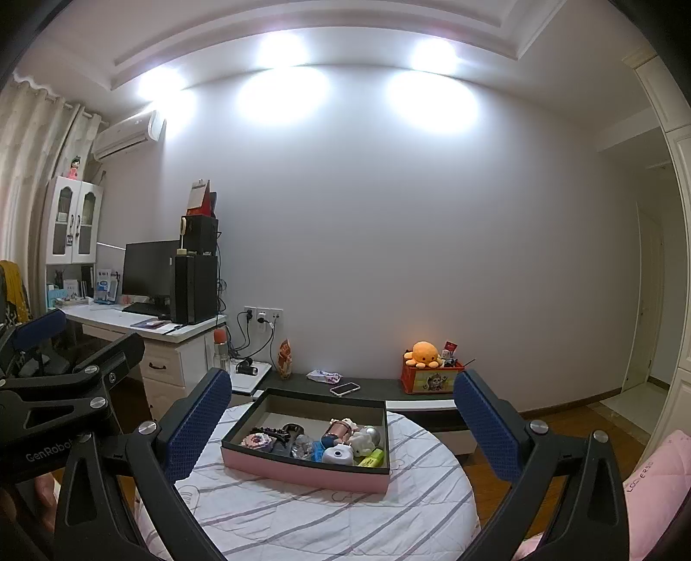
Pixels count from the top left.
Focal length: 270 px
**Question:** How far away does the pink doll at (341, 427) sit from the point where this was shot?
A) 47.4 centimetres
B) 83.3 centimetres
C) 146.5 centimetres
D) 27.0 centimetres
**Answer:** A

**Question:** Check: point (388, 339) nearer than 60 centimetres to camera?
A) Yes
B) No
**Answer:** B

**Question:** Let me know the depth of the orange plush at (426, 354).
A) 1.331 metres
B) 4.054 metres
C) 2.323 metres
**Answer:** A

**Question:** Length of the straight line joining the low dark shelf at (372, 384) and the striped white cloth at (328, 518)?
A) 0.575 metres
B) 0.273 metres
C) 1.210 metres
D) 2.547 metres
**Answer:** C

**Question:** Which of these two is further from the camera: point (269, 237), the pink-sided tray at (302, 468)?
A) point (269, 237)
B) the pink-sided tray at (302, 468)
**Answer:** A

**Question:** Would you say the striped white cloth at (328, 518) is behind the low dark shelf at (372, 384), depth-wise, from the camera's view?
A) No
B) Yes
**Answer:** A

